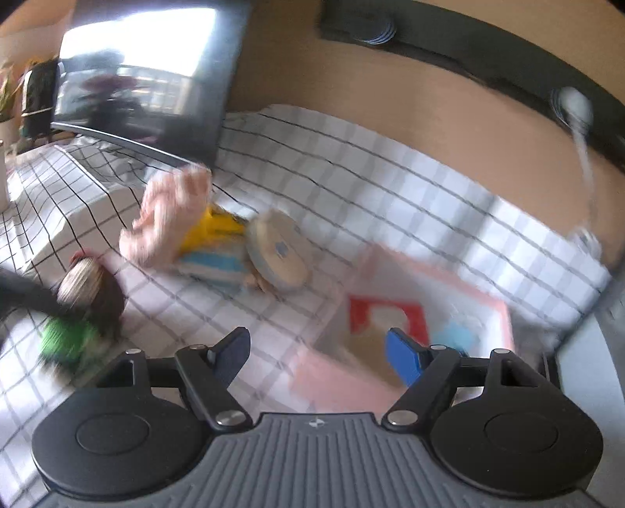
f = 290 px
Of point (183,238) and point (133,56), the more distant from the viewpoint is point (133,56).
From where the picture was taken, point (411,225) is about 37.3 centimetres away.
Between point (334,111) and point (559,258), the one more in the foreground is point (559,258).
